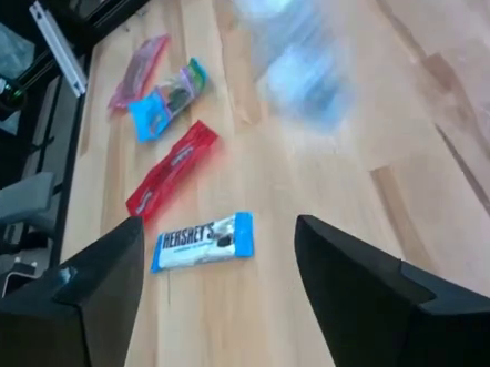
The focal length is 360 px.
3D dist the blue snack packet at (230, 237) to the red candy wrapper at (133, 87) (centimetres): 27
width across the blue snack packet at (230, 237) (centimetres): 3
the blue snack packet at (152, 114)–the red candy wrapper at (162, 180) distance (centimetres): 9
